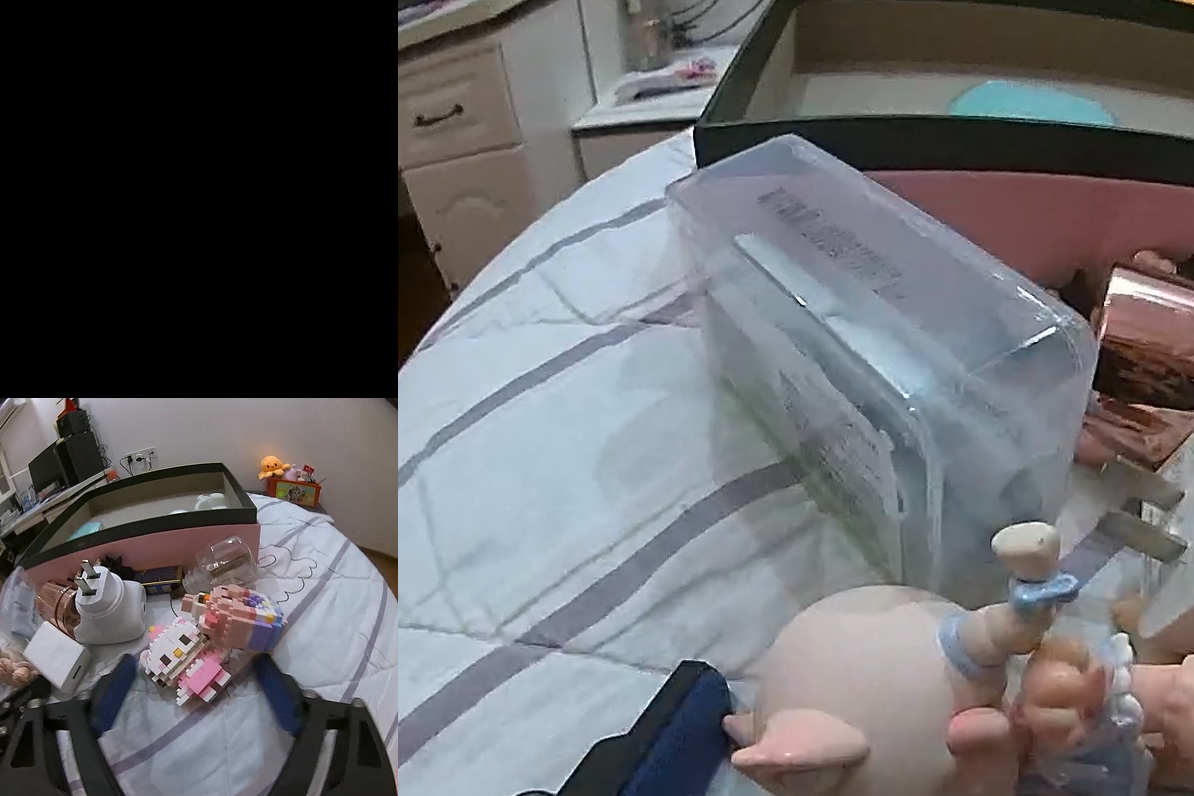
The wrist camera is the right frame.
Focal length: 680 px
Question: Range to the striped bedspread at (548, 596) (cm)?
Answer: ~12.9cm.

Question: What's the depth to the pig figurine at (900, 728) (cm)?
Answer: ~7.7cm.

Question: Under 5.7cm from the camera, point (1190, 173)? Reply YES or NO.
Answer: NO.

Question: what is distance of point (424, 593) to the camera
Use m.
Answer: ~0.132m.

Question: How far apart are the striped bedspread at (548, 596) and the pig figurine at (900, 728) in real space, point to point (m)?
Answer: ~0.083m.

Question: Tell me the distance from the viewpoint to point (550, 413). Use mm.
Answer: ~167mm.

